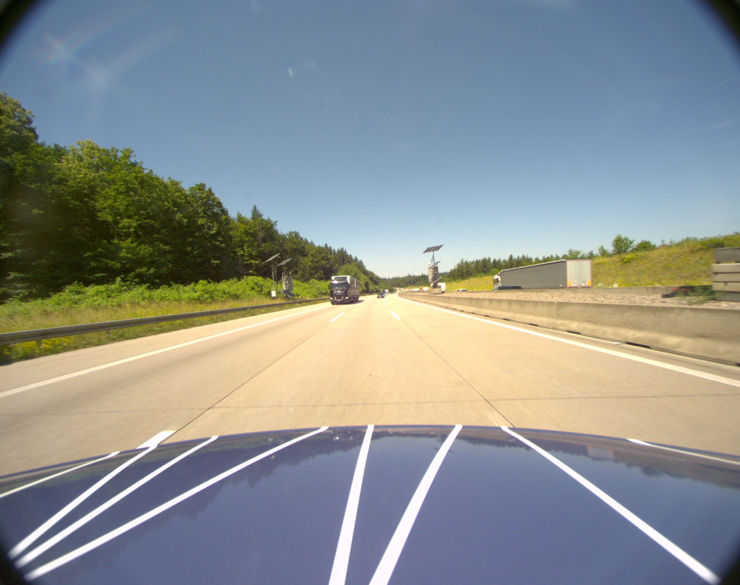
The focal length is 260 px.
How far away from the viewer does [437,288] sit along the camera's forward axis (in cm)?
3411

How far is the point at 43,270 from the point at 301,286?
3441 cm

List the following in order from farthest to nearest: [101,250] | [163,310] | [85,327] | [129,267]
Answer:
[129,267] → [101,250] → [163,310] → [85,327]

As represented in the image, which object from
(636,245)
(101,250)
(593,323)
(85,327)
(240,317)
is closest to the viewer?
(593,323)

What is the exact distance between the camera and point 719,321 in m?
4.94

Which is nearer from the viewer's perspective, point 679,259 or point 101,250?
point 101,250

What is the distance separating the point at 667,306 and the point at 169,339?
16.6m

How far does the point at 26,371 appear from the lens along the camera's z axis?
629 cm

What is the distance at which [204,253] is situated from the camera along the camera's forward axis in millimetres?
39824

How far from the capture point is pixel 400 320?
14410mm

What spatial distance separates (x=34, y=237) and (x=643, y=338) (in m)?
42.5

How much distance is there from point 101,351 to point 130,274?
98.6 feet

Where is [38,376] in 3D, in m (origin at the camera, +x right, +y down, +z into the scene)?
(-7.50, 1.83, 5.86)

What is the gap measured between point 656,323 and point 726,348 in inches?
49.1

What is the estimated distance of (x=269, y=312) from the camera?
22987mm

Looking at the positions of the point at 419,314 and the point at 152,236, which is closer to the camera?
the point at 419,314

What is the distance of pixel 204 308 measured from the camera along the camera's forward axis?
1851cm

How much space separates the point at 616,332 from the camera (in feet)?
23.1

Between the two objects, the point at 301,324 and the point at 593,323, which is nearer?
the point at 593,323

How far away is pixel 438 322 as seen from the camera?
1324cm

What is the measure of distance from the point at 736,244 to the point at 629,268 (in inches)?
375

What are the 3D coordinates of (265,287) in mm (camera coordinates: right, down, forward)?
(-13770, -1065, 33952)

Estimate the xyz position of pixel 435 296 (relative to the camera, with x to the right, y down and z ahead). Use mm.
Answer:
(6989, 130, 28191)
